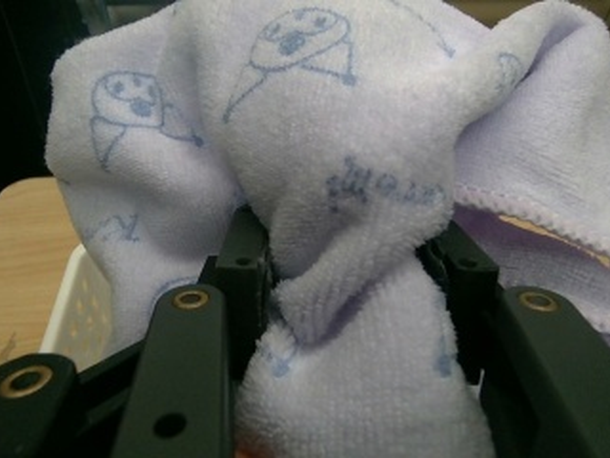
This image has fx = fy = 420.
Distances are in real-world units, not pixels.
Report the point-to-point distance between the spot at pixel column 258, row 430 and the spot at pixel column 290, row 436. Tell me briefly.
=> 0.6 centimetres or so.
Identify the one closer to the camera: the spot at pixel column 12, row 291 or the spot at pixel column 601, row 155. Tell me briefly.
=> It's the spot at pixel column 601, row 155.
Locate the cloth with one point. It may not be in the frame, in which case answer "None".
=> column 349, row 191
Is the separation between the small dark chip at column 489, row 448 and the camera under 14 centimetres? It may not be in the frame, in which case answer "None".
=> None
